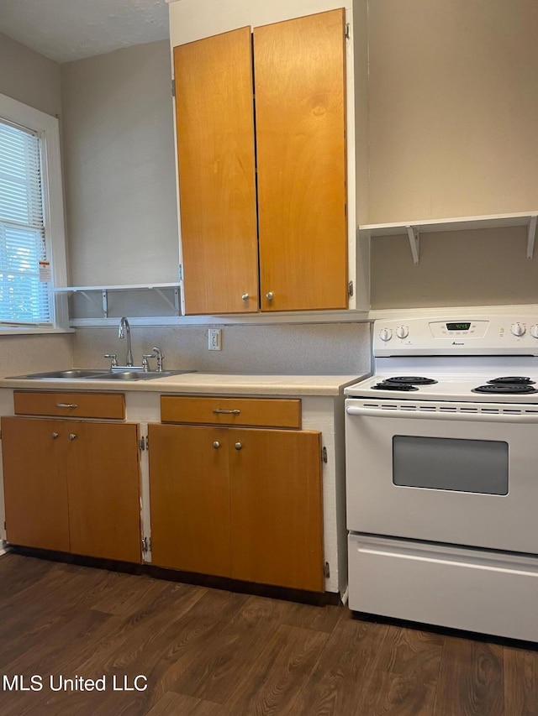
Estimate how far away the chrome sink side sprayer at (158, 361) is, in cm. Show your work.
Edge pixels: (156, 347), (161, 372)
True span ~ 13.7 cm
Span in pixels = sqrt((161 - 156)**2 + (372 - 347)**2) = 25 px
Focal length ~ 560 px
Distance from the camera = focal length * true span / span in pixels = 560 * 13.7 / 25 = 306.9 cm
